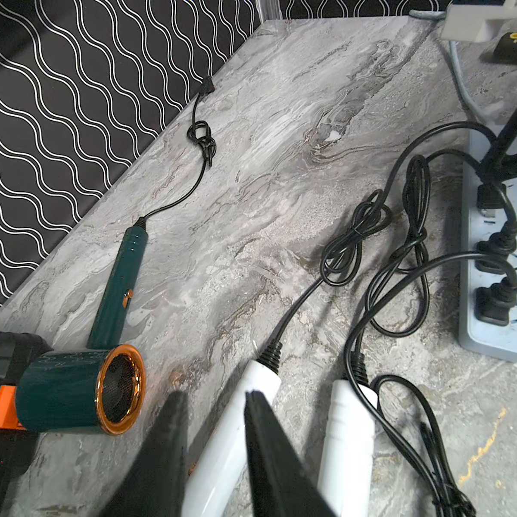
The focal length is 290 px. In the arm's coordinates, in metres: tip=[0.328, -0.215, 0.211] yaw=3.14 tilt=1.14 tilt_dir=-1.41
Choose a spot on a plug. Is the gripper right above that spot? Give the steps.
Plug: at (497, 297)
Where the gripper would land: (294, 448)
Gap right in the image ~ 0.167 m
Gap up in the image ~ 0.080 m
Image right, in the arm's axes = (cos(yaw), sin(yaw)) = (cos(3.14), sin(3.14)) = (-1.000, 0.002)
Image up, in the arm's axes = (-sin(yaw), cos(yaw)) = (-0.002, -1.000)
Move = gap right * image right + gap up * image up = 0.167 * (-1.000, 0.002) + 0.080 * (-0.002, -1.000) = (-0.167, -0.080) m
New position = tip + move = (0.328, -0.215) + (-0.167, -0.080) = (0.161, -0.295) m
Length of the move = sqrt((-0.167)**2 + (-0.080)**2) = 0.185 m
Lined up (within 0.02 m)? 0.185 >= 0.02, so no
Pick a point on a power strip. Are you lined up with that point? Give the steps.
Power strip: at (515, 341)
Where the gripper would land: (294, 448)
Gap right in the image ~ 0.172 m
Gap up in the image ~ 0.055 m
Image right, in the arm's axes = (cos(yaw), sin(yaw)) = (cos(3.14), sin(3.14)) = (-1.000, 0.002)
Image up, in the arm's axes = (-sin(yaw), cos(yaw)) = (-0.002, -1.000)
Move = gap right * image right + gap up * image up = 0.172 * (-1.000, 0.002) + 0.055 * (-0.002, -1.000) = (-0.172, -0.055) m
New position = tip + move = (0.328, -0.215) + (-0.172, -0.055) = (0.156, -0.270) m
Length of the move = sqrt((-0.172)**2 + (-0.055)**2) = 0.181 m
Lined up (within 0.02 m)? 0.181 >= 0.02, so no
